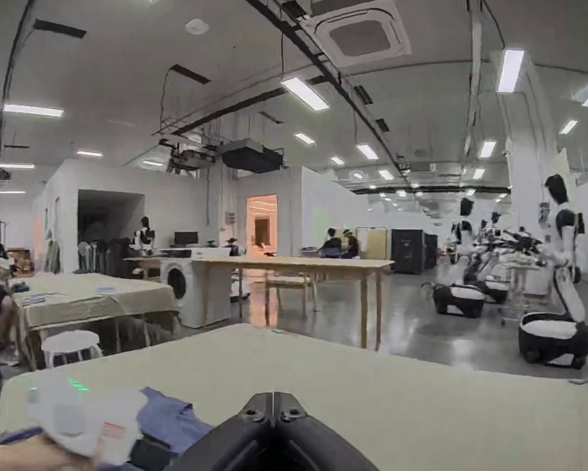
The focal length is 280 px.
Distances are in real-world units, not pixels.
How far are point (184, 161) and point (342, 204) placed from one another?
4934mm

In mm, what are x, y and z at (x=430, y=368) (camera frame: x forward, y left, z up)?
(816, -489, -443)

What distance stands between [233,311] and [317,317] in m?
1.09

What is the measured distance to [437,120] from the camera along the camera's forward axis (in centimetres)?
754.1

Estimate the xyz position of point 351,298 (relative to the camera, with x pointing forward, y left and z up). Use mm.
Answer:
(4539, -991, -1057)

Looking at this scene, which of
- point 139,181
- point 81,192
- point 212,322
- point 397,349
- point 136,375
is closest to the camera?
point 136,375

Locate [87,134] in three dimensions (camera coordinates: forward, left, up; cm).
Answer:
(725.1, 677.9, 373.8)

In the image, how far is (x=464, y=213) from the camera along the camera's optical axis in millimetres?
3288

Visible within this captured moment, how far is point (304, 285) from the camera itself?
3153 mm

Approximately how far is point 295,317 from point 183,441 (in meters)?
2.94

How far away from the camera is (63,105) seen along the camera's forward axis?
5.53 metres

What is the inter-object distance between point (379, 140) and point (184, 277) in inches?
237.59

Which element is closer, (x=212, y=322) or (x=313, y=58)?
(x=212, y=322)

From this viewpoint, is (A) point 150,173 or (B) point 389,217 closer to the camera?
(A) point 150,173

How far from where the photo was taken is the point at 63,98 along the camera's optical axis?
5257mm

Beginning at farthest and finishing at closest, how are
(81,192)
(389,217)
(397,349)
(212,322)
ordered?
(389,217)
(81,192)
(212,322)
(397,349)

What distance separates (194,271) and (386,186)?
7.23 m

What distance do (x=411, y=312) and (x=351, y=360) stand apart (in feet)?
9.91

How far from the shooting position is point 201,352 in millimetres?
946

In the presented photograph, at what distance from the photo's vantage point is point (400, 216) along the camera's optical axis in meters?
7.92

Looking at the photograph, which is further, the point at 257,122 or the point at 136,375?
the point at 257,122

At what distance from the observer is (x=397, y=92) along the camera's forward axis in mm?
6623

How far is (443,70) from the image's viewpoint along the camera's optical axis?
207.31 inches
